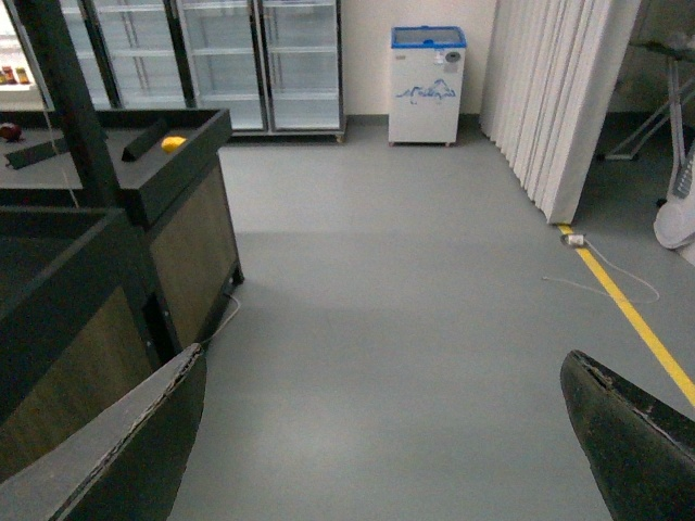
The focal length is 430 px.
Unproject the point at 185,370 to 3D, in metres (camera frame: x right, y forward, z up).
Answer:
(-0.033, 0.087, -0.021)

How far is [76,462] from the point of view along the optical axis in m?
0.064

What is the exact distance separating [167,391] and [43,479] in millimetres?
23

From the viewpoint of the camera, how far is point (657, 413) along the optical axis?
76 millimetres

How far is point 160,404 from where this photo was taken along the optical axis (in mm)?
78

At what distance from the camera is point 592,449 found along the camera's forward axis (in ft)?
0.290

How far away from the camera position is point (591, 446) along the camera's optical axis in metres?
0.089

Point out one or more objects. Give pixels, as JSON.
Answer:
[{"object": "floor", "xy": [412, 303]}]

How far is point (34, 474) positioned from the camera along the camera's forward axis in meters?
0.063

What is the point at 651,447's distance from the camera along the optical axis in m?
0.074

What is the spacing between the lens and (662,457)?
0.236ft

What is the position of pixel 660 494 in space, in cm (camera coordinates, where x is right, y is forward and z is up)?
(5.3, 7.3, -3.9)

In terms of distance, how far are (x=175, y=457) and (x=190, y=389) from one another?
0.013 meters
